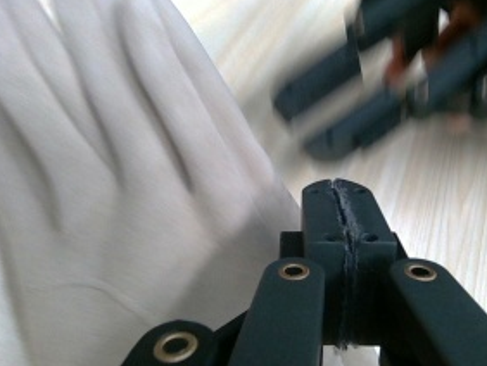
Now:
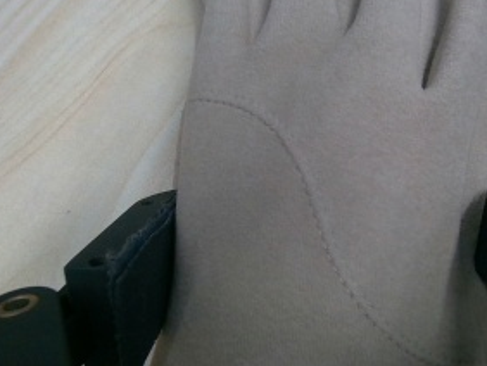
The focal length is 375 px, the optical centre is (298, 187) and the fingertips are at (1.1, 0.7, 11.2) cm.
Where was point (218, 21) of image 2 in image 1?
[21, 222]
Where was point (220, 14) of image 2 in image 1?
[20, 215]
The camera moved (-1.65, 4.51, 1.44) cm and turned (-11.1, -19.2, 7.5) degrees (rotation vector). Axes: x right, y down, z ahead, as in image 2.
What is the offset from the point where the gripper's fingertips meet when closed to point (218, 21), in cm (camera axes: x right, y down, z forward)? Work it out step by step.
In image 1: (21, 222)
Lens distortion: small
Without the rotation = (21, 222) rotated by (11.1, 19.2, -7.5) degrees = (184, 172)
Parallax in y = 172 − 21 = 151 px
Pixels from centre = 172 − 187 = -15 px
Depth = (focal length × move down − pixels from centre × move ahead) / parallax = (375 × 4.51 − (-15) × 1.44) / 151 = (1691.25 − (-21.6)) / 151 = 1712.85 / 151 = 11.3 cm
Right of the camera = (x − centre x) × depth / focal length = (218 − 298) × 11.3 / 375 = -2.4 cm
Down from the camera = (y − centre y) × depth / focal length = (21 − 187) × 11.3 / 375 = -5.0 cm
Offset = (right, down, depth) − fingertips = (-2.4, -5.0, 11.3) − (1.1, 0.7, 11.2) = (-3.5, -5.7, 0.1) cm
Is that point where the fingertips would close? no
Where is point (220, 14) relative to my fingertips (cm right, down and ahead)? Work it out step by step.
In image 1: (20, 215)
Lens distortion: small
Without the rotation = (20, 215) rotated by (11.1, 19.2, -7.5) degrees = (182, 166)
Parallax in y = 166 − 14 = 152 px
Pixels from centre = 166 − 187 = -21 px
Depth = (focal length × move down − pixels from centre × move ahead) / parallax = (375 × 4.51 − (-21) × 1.44) / 152 = (1691.25 − (-30.24)) / 152 = 1721.49 / 152 = 11.3 cm
Right of the camera = (x − centre x) × depth / focal length = (220 − 298) × 11.3 / 375 = -2.4 cm
Down from the camera = (y − centre y) × depth / focal length = (14 − 187) × 11.3 / 375 = -5.2 cm
Offset = (right, down, depth) − fingertips = (-2.4, -5.2, 11.3) − (1.1, 0.7, 11.2) = (-3.5, -5.9, 0.1) cm
Is that point where the fingertips would close? no
